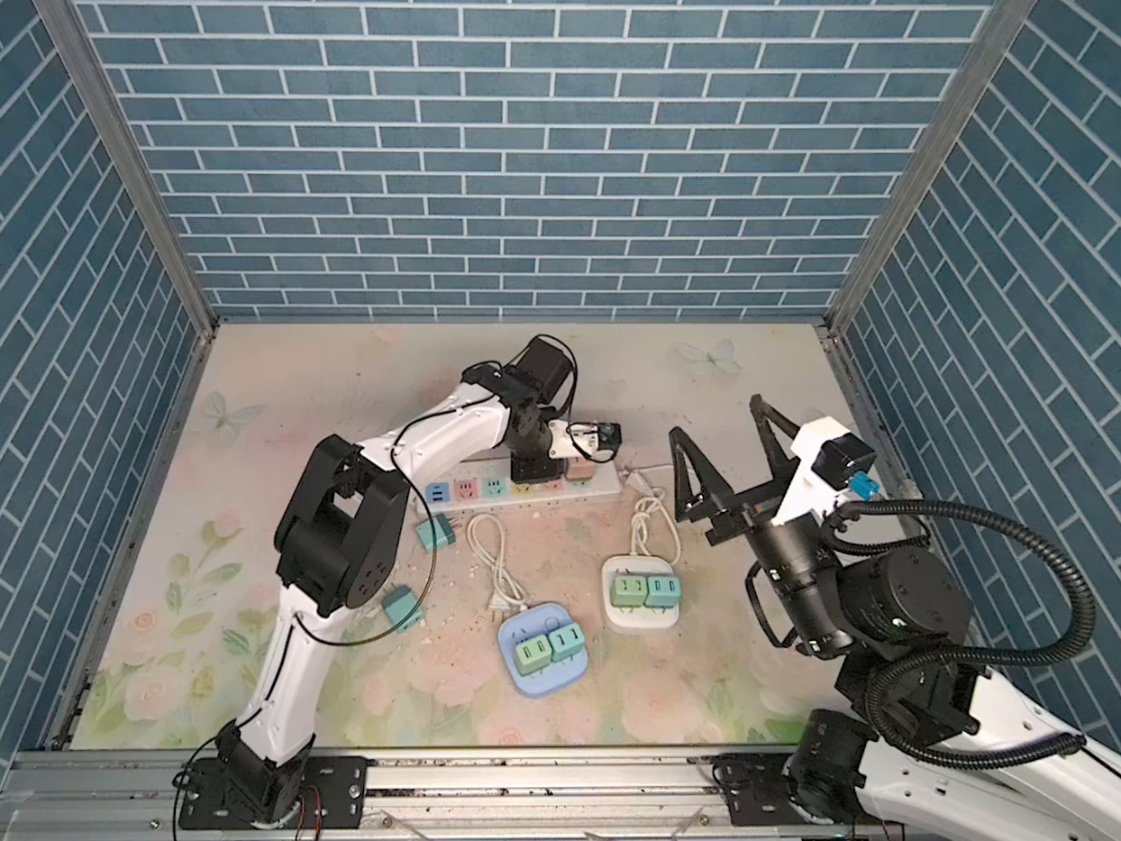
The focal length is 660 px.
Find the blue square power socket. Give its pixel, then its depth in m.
(566, 674), 0.813 m
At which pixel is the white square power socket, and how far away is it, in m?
(667, 617), 0.857 m
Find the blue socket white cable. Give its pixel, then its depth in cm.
(487, 533), 96.5 cm
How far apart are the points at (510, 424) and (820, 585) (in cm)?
32.8
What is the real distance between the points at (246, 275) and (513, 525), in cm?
66.4
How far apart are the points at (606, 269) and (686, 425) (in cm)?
30.8
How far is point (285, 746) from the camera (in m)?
0.632
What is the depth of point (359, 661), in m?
0.849
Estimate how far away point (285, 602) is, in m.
0.595
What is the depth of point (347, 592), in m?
0.553
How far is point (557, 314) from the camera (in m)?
1.274
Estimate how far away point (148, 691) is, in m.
0.826
